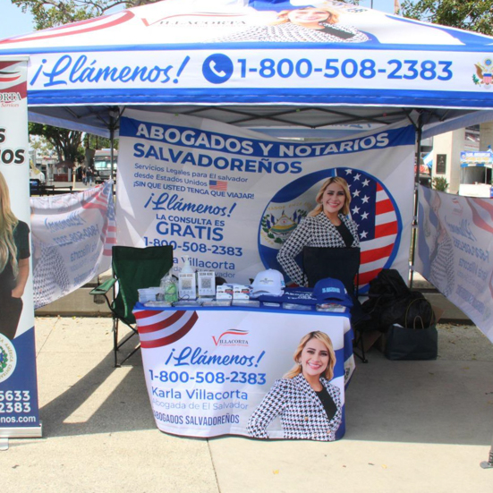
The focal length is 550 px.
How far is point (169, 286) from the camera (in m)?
3.76
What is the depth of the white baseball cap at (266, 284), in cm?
392.8
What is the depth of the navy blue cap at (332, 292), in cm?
392.8
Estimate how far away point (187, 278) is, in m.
3.82
